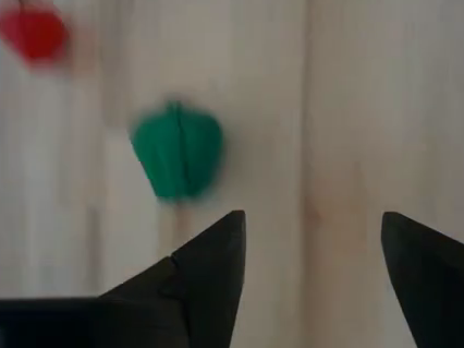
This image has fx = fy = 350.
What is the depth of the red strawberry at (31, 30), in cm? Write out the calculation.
Real size: about 3.7 cm
Edge pixels: (14, 48), (53, 9)
Apparent size = sqrt((53 - 14)^2 + (48 - 9)^2) = 55 px
Distance = focal length * real size / apparent size = 350 * 3.7 / 55 = 23.5 cm
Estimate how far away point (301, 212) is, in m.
0.208
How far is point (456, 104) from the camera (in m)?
0.188
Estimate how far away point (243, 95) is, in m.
0.217
